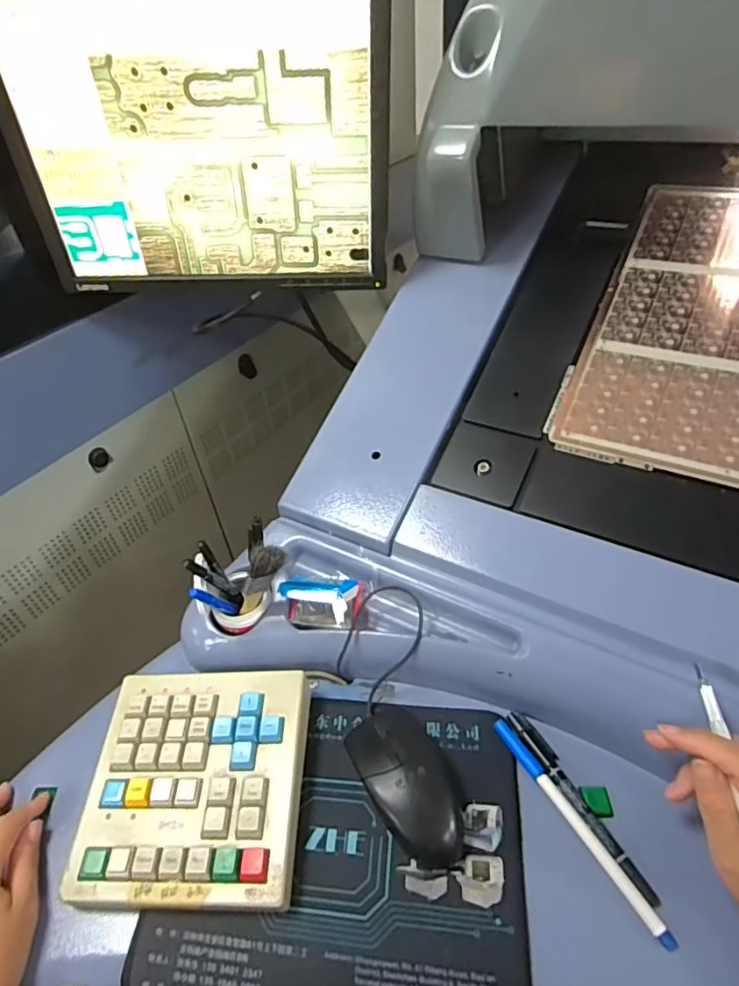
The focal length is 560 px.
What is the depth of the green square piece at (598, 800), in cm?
40.6
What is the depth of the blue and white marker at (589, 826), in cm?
39.3
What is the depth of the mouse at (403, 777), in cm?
41.2
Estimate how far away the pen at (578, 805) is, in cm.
40.4
